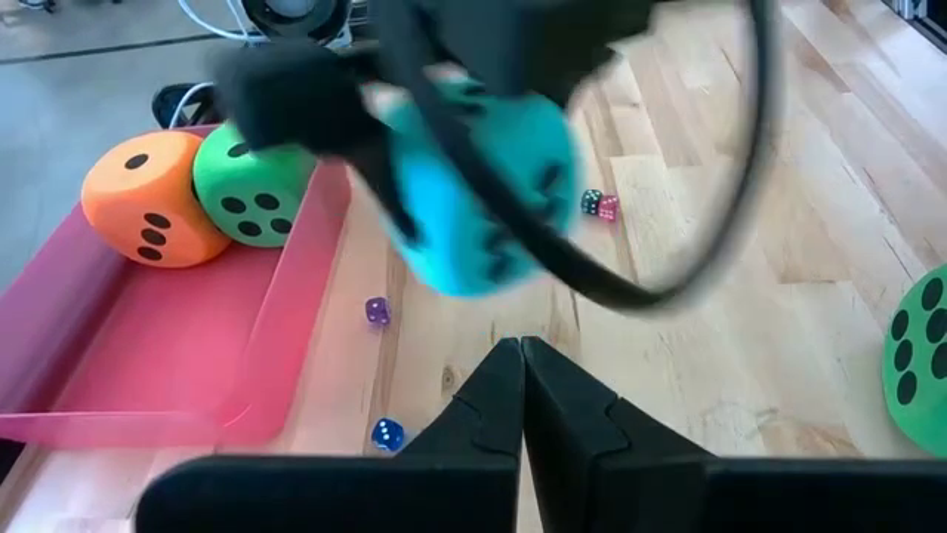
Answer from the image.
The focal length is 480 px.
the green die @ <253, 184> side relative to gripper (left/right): left
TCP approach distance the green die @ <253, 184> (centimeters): 24
